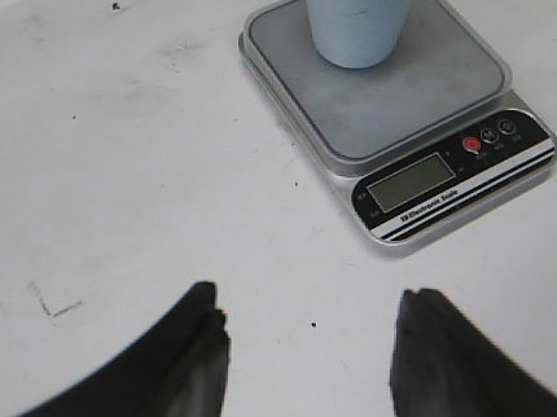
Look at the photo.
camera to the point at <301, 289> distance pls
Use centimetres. Close to 38.2cm.
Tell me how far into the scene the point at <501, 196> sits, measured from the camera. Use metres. About 0.389m from the camera.
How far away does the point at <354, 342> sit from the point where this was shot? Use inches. Looks like 14.4in.
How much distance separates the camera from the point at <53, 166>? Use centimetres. Close to 43.3cm.
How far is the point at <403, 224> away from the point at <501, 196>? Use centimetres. ~6.8cm
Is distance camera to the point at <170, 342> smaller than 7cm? nope
